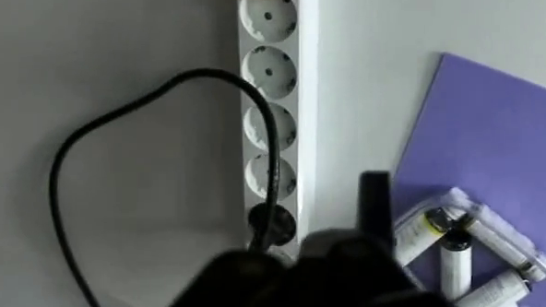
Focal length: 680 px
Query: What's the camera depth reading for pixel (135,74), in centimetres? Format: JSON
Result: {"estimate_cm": 57}
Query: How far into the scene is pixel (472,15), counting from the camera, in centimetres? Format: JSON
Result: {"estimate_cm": 46}
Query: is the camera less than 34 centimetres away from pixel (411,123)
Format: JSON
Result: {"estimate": false}
